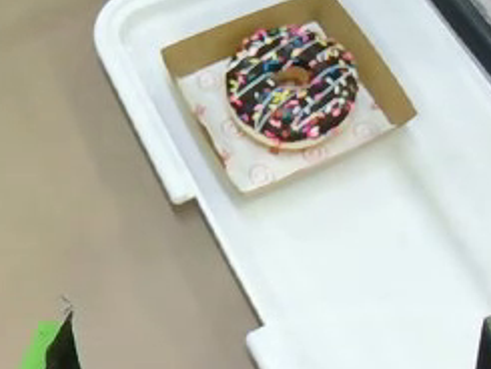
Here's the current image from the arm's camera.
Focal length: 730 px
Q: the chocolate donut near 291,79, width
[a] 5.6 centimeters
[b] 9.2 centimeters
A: [b] 9.2 centimeters
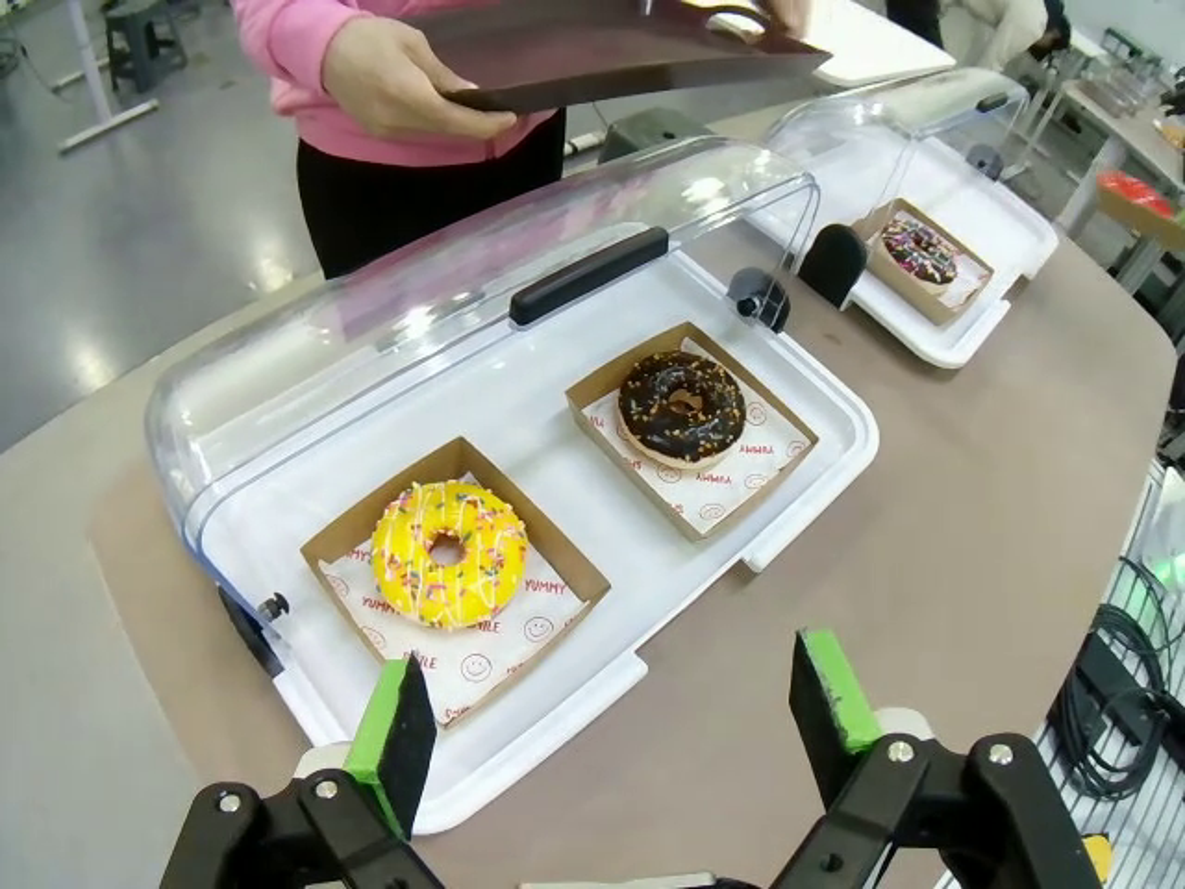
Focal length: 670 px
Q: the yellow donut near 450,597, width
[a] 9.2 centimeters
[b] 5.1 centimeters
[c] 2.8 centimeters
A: [a] 9.2 centimeters
